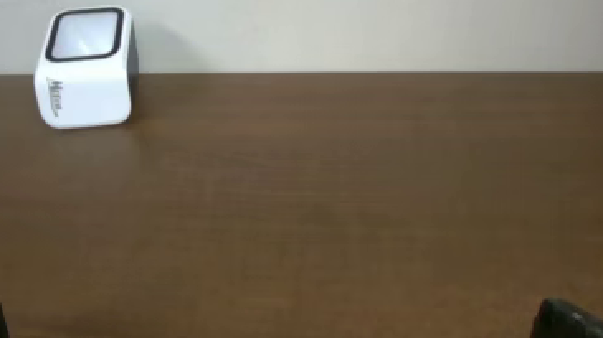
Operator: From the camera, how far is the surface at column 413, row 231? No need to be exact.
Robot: Its depth is about 0.38 meters.
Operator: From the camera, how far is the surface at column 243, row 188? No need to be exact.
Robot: Its depth is about 0.43 meters.
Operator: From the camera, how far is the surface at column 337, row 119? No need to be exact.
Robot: Its depth is about 0.53 meters.
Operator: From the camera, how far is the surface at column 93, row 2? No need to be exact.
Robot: Its depth is about 0.59 meters.
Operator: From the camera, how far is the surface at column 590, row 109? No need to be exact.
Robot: Its depth is about 0.53 meters.
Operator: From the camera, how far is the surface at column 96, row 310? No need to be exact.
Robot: Its depth is about 0.33 meters.
